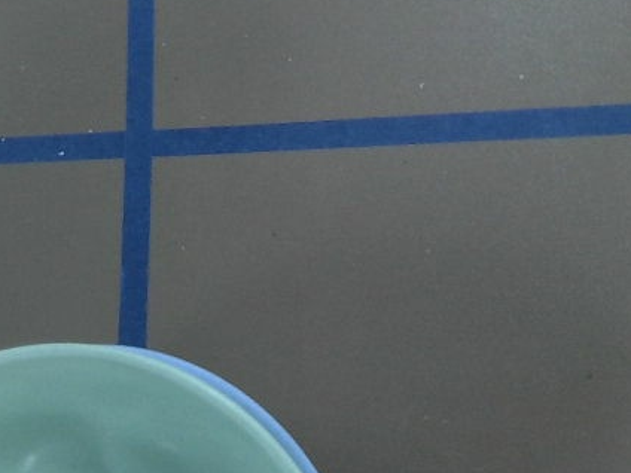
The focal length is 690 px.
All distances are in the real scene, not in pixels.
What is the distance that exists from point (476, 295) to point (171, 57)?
0.441 feet

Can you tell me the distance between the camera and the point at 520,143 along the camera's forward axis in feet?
0.756

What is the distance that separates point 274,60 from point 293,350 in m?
0.101

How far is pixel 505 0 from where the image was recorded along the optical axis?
0.786 ft

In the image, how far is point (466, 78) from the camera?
23.6 centimetres

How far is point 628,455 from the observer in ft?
0.691

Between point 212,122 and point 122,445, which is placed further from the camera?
point 212,122

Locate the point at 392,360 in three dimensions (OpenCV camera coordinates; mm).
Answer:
(24, 40, 221)

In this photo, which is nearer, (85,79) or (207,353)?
(207,353)

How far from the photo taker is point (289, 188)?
234 mm

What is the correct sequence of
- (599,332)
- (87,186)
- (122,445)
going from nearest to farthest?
(122,445), (599,332), (87,186)

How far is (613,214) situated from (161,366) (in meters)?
0.148

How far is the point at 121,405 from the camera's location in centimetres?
18.5

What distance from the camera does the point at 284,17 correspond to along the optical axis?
0.805 ft

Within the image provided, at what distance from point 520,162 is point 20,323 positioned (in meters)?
0.178

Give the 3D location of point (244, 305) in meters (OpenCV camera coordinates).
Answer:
(-0.024, 0.023, 0.228)

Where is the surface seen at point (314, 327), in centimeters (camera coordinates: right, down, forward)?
(0.0, 3.0, 22.5)

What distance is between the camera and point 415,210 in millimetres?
229

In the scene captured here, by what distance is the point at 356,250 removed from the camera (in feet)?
0.749

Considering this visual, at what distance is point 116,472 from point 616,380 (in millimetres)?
153

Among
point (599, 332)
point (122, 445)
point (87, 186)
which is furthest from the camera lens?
point (87, 186)

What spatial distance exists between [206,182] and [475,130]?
3.62 inches

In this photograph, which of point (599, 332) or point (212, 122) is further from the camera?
point (212, 122)
